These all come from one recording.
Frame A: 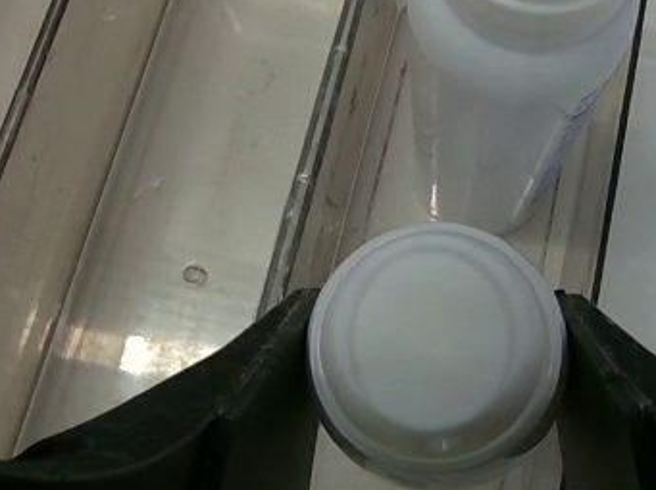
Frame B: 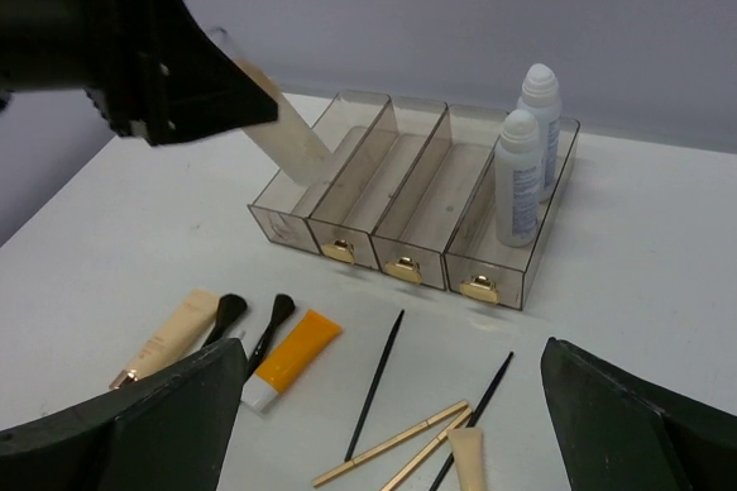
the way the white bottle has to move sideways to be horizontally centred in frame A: left.
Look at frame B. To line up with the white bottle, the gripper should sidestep right.
